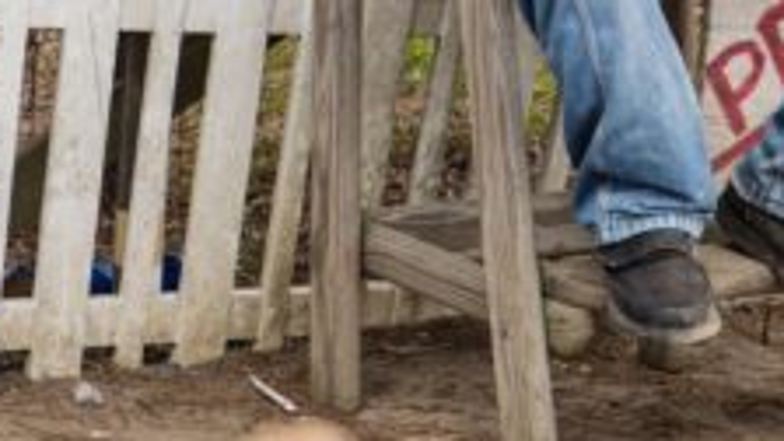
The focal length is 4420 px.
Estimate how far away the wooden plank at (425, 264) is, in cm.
663.5
